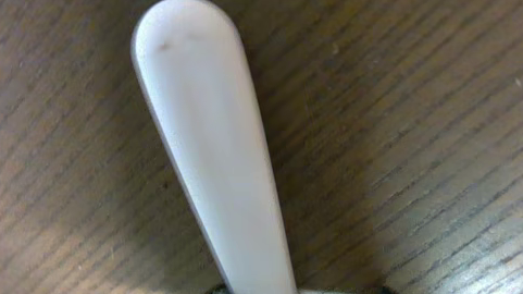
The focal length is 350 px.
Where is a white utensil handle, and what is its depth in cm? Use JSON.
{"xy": [190, 66], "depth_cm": 7.5}
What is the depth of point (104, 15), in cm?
7.9
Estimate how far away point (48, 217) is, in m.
0.097
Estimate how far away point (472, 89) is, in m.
0.077
